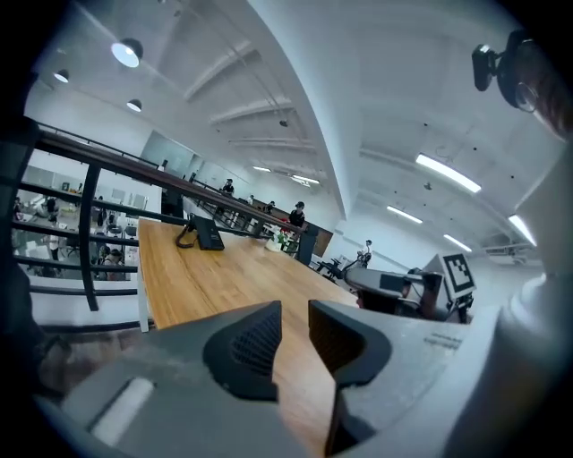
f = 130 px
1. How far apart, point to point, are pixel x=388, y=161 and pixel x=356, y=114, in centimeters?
137.6 cm
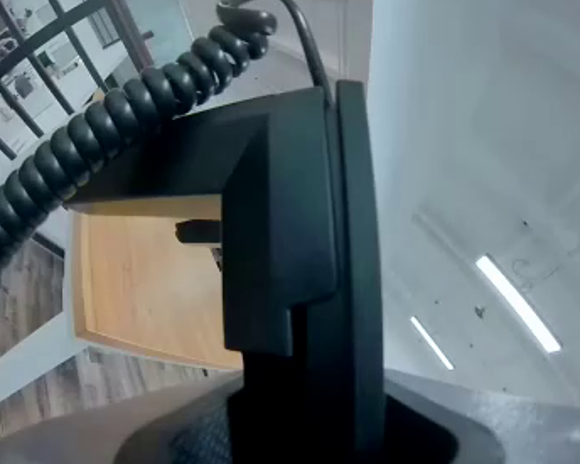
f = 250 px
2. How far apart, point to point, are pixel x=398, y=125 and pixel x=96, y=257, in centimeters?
228.9 cm
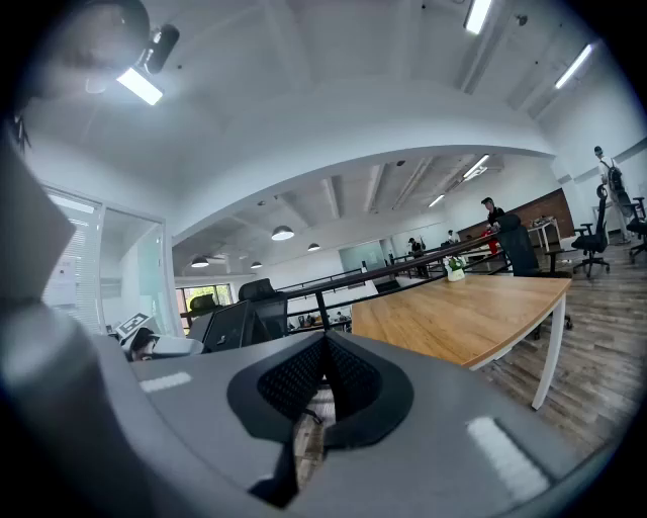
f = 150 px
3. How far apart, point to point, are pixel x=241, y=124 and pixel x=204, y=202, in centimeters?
120.4 cm
